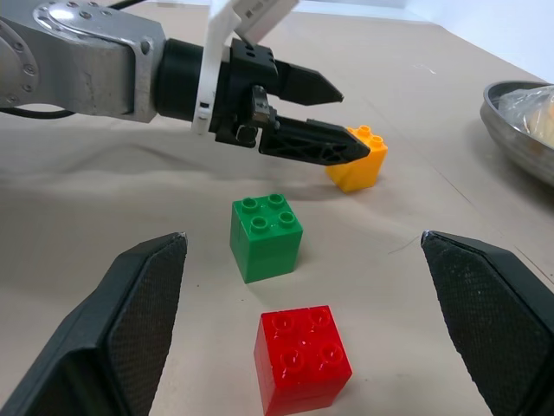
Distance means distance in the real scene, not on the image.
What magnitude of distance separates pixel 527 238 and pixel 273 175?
7.56 inches

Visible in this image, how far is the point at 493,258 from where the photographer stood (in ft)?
0.24

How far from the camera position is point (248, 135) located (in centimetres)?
21.3

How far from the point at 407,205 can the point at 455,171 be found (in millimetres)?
80

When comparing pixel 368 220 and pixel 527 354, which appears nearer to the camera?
pixel 527 354

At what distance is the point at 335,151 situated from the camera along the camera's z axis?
22.1 centimetres

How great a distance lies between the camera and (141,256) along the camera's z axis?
0.07m

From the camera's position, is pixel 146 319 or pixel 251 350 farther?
pixel 251 350

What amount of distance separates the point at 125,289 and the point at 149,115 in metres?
0.16

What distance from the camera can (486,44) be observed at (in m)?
0.62

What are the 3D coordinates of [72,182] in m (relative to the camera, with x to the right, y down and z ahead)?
(-0.137, -0.017, 0.232)

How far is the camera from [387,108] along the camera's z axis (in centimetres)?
38.2

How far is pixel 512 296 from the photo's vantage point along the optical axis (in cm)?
6.5

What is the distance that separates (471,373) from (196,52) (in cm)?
19.7

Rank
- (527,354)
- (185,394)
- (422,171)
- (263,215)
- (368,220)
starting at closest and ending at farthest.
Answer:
(527,354)
(185,394)
(263,215)
(368,220)
(422,171)

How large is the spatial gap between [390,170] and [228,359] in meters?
0.21

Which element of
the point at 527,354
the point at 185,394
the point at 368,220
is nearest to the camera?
the point at 527,354

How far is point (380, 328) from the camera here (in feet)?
0.59

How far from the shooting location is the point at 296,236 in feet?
0.59

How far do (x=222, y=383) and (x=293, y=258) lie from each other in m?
0.07

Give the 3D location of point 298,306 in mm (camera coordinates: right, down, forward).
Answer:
(14, 54, 188)

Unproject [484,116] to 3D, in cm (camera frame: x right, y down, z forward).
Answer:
(18.7, -8.0, 30.1)

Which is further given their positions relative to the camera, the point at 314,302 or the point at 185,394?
the point at 314,302
